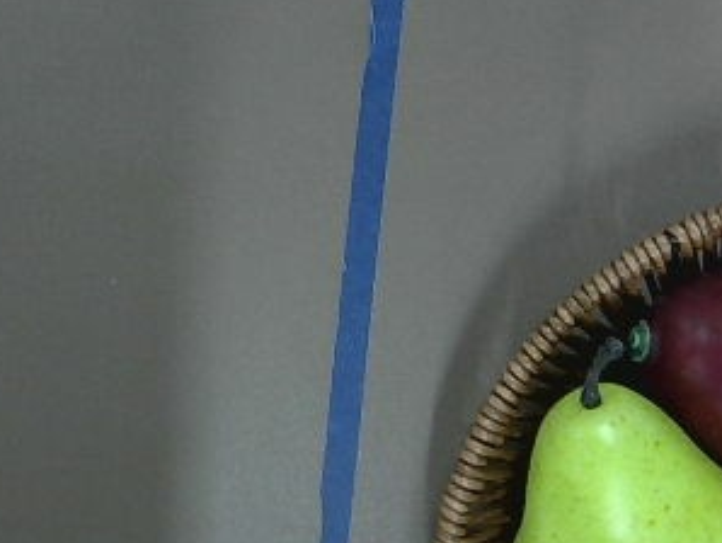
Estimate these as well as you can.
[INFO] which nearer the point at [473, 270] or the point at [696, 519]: the point at [696, 519]
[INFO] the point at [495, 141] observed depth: 13.4 inches
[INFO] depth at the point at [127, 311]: 13.5 inches
